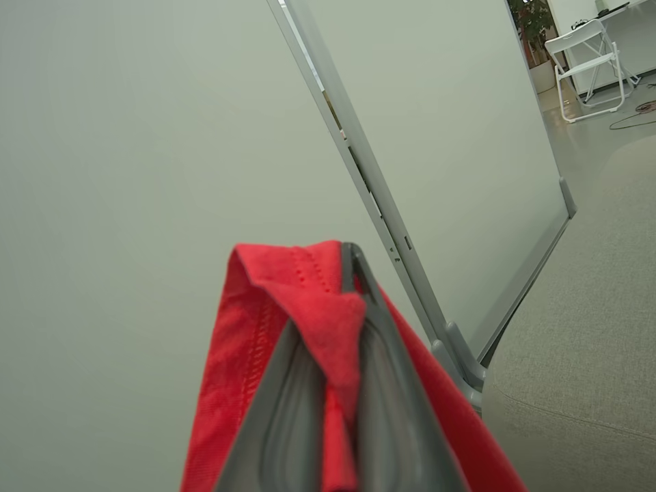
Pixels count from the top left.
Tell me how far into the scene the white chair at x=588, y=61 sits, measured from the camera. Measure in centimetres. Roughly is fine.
282 centimetres
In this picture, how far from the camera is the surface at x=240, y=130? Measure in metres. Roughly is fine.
0.55 metres
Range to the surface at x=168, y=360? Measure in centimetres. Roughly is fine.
47 centimetres
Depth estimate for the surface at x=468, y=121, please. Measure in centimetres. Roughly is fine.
96 centimetres
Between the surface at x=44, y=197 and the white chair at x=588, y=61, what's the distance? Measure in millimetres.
3967 millimetres
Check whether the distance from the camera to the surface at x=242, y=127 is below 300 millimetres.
no
